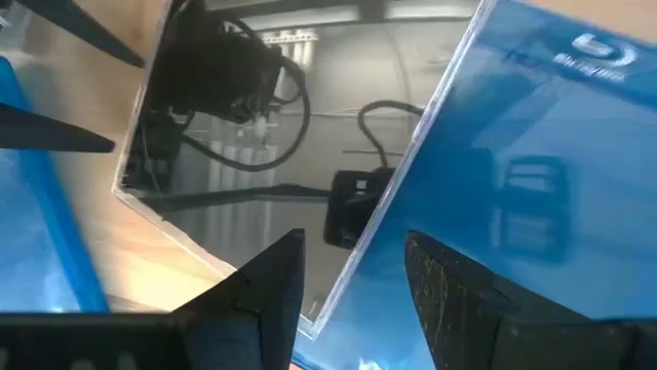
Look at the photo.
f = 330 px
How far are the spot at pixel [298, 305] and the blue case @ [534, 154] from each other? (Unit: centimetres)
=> 9.6 centimetres.
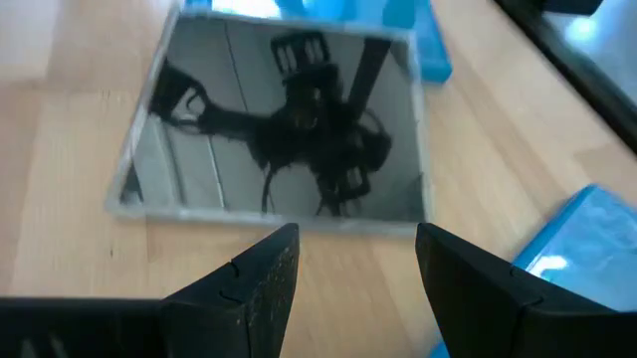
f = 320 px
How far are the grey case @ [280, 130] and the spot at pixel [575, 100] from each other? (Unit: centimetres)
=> 21.1 centimetres.
